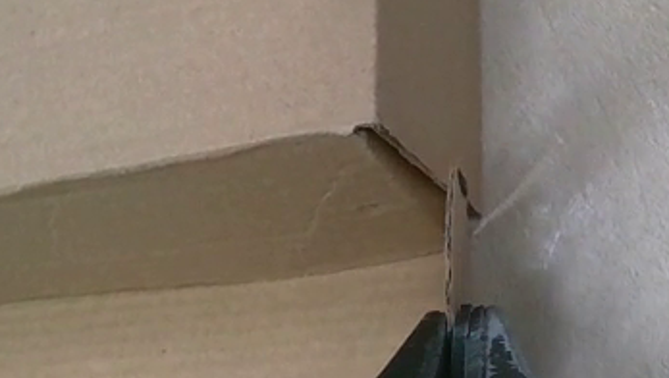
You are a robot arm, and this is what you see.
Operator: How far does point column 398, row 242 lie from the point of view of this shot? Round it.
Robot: about 17 centimeters
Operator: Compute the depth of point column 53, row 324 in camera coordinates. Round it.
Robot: about 21 centimeters
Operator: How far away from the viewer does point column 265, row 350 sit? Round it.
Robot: about 18 centimeters
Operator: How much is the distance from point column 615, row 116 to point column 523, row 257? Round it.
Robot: about 4 centimeters
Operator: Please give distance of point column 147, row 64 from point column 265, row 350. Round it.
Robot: about 6 centimeters
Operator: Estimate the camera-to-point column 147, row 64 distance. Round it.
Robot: about 15 centimeters
